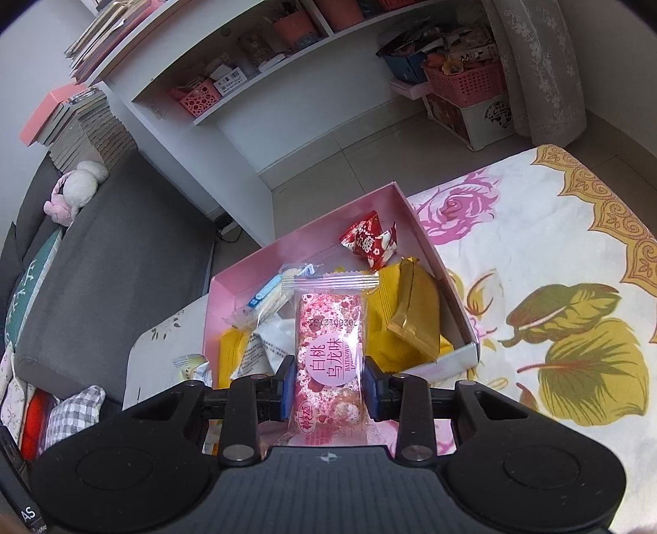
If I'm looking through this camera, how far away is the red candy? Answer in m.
Approx. 0.286m.
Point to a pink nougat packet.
(x=329, y=353)
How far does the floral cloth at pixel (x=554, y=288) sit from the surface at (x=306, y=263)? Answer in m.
Approx. 0.271m.
